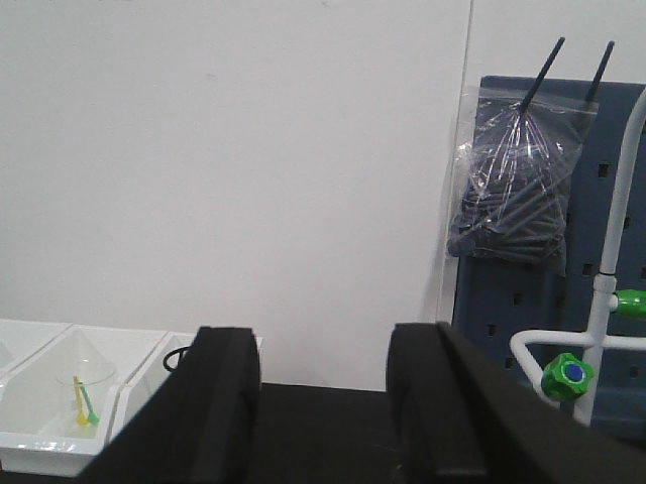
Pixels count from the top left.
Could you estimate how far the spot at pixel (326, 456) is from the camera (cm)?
70.7 cm

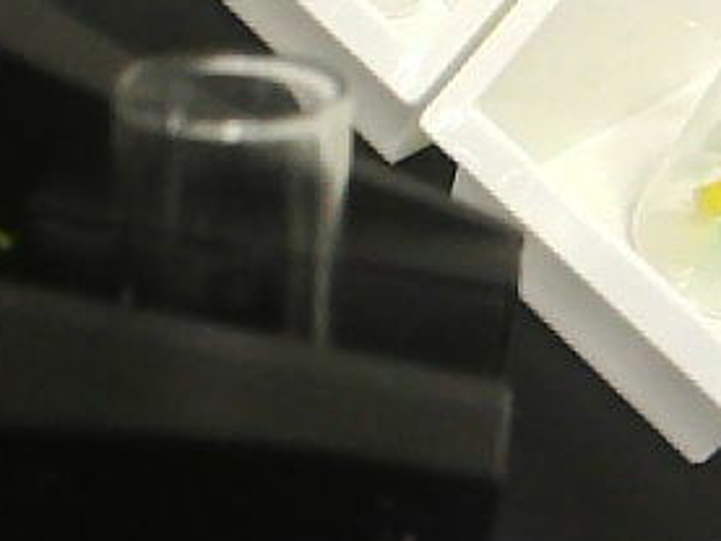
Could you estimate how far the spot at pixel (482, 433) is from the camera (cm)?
8.5 cm

